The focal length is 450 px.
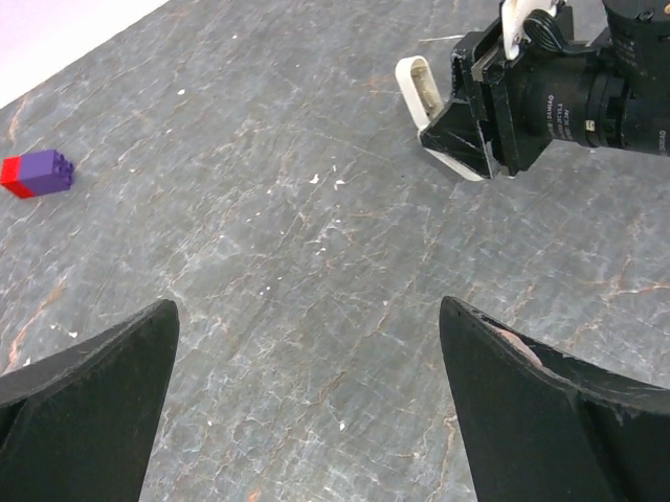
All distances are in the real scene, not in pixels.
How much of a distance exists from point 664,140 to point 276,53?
1.331ft

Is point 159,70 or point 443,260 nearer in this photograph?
point 443,260

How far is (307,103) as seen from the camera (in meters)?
0.484

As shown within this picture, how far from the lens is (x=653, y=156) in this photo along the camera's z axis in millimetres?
420

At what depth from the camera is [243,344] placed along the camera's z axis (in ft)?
1.254

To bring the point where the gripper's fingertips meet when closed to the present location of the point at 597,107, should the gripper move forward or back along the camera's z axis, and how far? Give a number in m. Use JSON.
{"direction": "forward", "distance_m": 0.097}

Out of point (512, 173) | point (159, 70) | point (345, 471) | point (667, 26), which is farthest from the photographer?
point (159, 70)

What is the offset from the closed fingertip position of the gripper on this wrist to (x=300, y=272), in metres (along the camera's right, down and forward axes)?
(-0.022, 0.000, 0.256)

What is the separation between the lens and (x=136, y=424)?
10.9 cm

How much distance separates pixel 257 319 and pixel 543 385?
12.83 inches

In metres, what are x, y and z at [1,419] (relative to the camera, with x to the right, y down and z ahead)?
(-0.048, 0.024, 0.061)

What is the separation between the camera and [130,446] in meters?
0.105

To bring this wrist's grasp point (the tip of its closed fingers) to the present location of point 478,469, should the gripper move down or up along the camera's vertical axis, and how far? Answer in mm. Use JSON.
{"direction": "down", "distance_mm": 37}

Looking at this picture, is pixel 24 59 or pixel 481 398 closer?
pixel 481 398

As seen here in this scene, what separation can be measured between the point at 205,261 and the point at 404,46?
32.0 centimetres

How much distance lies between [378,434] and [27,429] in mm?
310

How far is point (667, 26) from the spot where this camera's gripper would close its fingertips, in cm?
16.6

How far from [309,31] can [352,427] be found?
43.4 cm

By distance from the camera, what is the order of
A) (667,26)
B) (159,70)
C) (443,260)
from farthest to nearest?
(159,70), (443,260), (667,26)

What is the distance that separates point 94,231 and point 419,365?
337mm

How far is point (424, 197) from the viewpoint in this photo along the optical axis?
425mm

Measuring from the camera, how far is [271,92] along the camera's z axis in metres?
0.494

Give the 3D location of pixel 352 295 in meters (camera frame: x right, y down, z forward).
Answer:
(0.014, 0.038, 0.392)

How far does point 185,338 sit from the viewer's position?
1.274 ft

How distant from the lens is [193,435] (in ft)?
1.166

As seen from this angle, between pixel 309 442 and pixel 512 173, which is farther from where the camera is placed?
pixel 309 442

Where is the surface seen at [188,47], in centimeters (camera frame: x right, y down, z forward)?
(-17.7, -24.6, 53.7)
